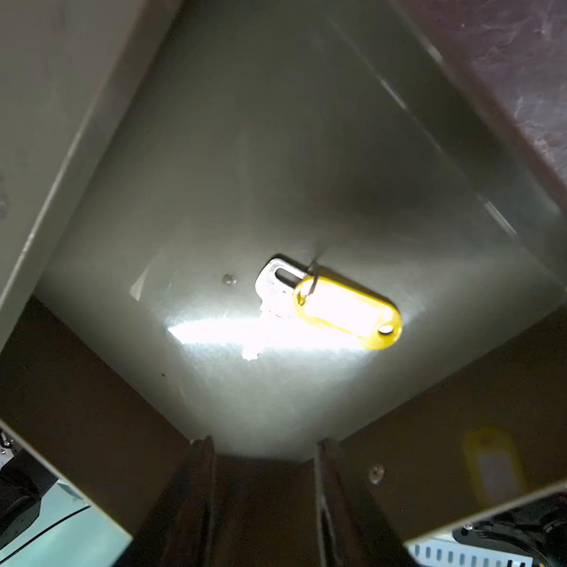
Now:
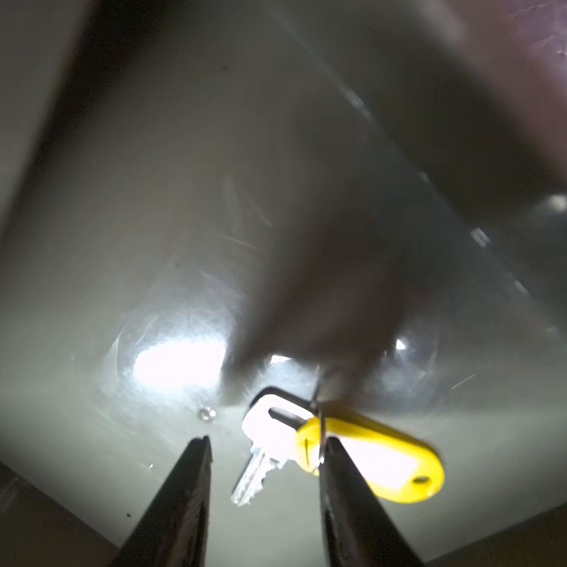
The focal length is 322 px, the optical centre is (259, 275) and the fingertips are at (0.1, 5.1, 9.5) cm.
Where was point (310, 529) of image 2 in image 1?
[303, 382]
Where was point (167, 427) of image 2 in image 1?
[198, 291]
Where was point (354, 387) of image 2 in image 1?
[339, 255]
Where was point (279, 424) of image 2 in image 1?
[282, 285]
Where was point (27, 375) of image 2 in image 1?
[98, 251]
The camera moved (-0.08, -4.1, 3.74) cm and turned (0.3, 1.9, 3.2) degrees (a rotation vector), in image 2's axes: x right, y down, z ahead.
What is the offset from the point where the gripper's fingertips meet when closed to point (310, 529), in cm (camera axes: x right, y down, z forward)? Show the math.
Same point in image 1: (303, 382)
Lens distortion: small
Without the rotation = (303, 382) rotated by (-0.3, -1.9, -3.2) degrees = (298, 381)
Disparity in y = 381 - 529 = -148 px
Pixels from centre = 381 - 275 = 106 px
Depth = (focal length × move down - pixels from centre × move ahead) / disparity = (322 × (-4.1) - 106 × 3.74) / (-148) = (-1320.2 - 396.44) / (-148) = -1716.64 / (-148) = 11.6 cm
Right of the camera ≈ 1.8 cm
Down from the camera ≈ 8.5 cm
Offset = (right, down, depth) - fingertips = (1.8, 8.5, 11.6) - (0.1, 5.1, 9.5) = (1.7, 3.4, 2.1) cm
Is that point where the fingertips would close? no
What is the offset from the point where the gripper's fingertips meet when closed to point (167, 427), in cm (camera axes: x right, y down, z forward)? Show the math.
Same point in image 1: (198, 291)
Lens distortion: small
Without the rotation = (198, 291) rotated by (-0.3, -1.9, -3.2) degrees = (188, 297)
Disparity in y = 297 - 427 = -130 px
Pixels from centre = 297 - 275 = 22 px
Depth = (focal length × move down - pixels from centre × move ahead) / disparity = (322 × (-4.1) - 22 × 3.74) / (-130) = (-1320.2 - 82.28) / (-130) = -1402.48 / (-130) = 10.8 cm
Right of the camera ≈ -3.1 cm
Down from the camera ≈ 4.8 cm
Offset = (right, down, depth) - fingertips = (-3.1, 4.8, 10.8) - (0.1, 5.1, 9.5) = (-3.2, -0.3, 1.3) cm
Is that point where the fingertips would close? maybe
